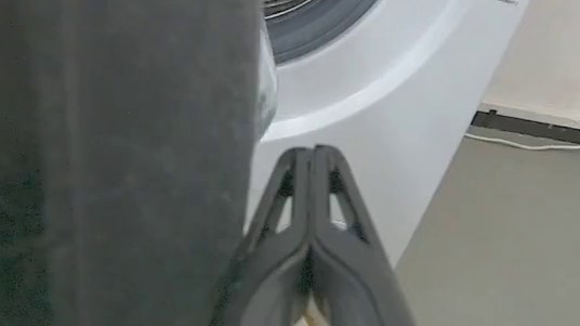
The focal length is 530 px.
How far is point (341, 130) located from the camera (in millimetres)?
563

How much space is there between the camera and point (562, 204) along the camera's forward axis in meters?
1.06

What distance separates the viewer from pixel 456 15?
1.629 ft

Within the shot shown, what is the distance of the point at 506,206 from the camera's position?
1.01 m

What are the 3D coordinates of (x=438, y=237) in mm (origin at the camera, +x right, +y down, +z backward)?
(251, 128, -897)

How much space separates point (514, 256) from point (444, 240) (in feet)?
0.42

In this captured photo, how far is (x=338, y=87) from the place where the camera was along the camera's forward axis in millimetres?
549

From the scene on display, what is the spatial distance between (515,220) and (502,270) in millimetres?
154

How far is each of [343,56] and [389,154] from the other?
127mm

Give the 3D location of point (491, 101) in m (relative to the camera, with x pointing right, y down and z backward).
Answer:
(0.465, -0.141, -1.198)

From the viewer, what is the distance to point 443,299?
2.593 ft

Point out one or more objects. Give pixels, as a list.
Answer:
- door (268, 91)

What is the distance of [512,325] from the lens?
77.7 cm

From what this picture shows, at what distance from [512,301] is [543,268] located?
0.12 m

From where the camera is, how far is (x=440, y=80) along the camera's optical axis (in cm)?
53.2
